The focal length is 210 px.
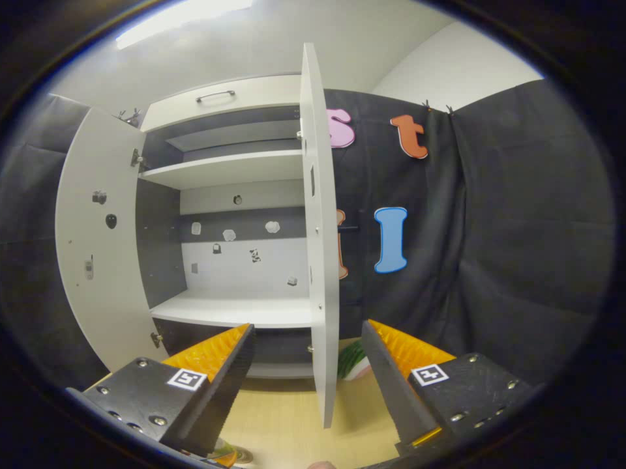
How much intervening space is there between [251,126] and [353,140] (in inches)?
17.91

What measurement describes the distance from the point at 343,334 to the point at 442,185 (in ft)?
3.099

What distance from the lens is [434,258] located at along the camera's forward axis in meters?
0.878

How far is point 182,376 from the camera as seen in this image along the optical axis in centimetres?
5.7

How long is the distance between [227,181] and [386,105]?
0.881 meters

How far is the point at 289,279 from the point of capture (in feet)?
2.492

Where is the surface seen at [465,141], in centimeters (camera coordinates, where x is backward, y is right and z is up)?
(-79.6, 83.0, 57.7)

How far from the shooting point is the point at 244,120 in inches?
19.77

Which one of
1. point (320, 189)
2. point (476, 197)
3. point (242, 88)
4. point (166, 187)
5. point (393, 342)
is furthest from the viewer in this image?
point (476, 197)

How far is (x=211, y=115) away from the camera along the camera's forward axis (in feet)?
1.426

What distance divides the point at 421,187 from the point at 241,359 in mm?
1003

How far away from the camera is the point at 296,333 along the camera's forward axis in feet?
2.377

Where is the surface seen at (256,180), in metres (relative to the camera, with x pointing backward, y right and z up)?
(-0.686, -0.194, 0.216)

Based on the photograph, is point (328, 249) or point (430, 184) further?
point (430, 184)

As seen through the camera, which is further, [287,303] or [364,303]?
[364,303]

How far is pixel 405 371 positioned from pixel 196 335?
2.690ft

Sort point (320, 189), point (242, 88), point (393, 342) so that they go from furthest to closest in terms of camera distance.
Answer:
point (242, 88) > point (320, 189) > point (393, 342)

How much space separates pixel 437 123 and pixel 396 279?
3.233 feet

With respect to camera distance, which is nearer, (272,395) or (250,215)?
(272,395)

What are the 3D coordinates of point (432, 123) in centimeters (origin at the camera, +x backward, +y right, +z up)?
(-84.8, 65.0, 68.6)

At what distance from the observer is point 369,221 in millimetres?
849

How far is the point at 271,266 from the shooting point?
75.3 cm

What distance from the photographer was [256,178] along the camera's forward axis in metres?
0.667
